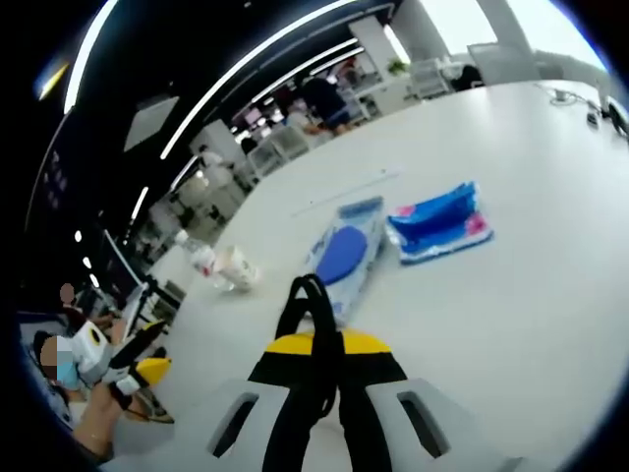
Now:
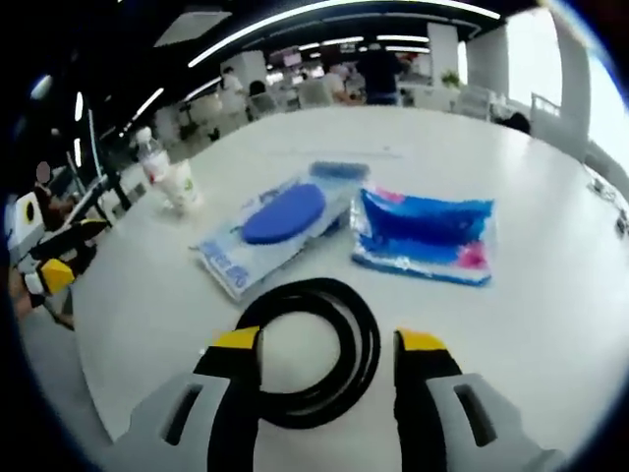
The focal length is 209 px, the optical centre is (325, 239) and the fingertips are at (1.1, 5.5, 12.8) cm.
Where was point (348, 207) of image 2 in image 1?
[384, 232]
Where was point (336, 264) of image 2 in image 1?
[391, 272]
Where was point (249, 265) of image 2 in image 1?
[338, 298]
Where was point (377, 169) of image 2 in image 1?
[386, 192]
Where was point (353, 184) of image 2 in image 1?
[377, 213]
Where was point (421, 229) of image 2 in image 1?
[436, 224]
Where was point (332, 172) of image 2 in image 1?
[356, 210]
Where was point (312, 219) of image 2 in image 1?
[363, 250]
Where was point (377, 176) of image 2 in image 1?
[389, 198]
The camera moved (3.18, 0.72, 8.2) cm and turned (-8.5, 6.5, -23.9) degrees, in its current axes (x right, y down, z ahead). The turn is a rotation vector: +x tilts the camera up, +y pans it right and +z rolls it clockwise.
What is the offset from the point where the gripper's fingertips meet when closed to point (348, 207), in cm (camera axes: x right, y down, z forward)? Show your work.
Same point in image 1: (384, 232)
Lens distortion: too large to triangulate
Depth ~ 21.4 cm
Right of the camera = (x - centre x) * depth / focal length = (348 - 325) * 21.4 / 209 = 2.4 cm
Down from the camera = (y - centre y) * depth / focal length = (207 - 239) * 21.4 / 209 = -3.3 cm
Offset = (right, down, depth) - fingertips = (2.4, -3.3, 21.4) - (1.1, 5.5, 12.8) = (1.3, -8.8, 8.6) cm
If I closed now, would that point be between the fingertips? no
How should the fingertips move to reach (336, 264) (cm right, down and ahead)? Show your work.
Same point in image 1: (391, 272)
Lens distortion: too large to triangulate
Depth ~ 18.4 cm
Right of the camera = (x - centre x) * depth / focal length = (336 - 325) * 18.4 / 209 = 1.0 cm
Down from the camera = (y - centre y) * depth / focal length = (264 - 239) * 18.4 / 209 = 2.2 cm
Offset = (right, down, depth) - fingertips = (1.0, 2.2, 18.4) - (1.1, 5.5, 12.8) = (-0.1, -3.3, 5.6) cm
If I closed now, would that point be between the fingertips? no
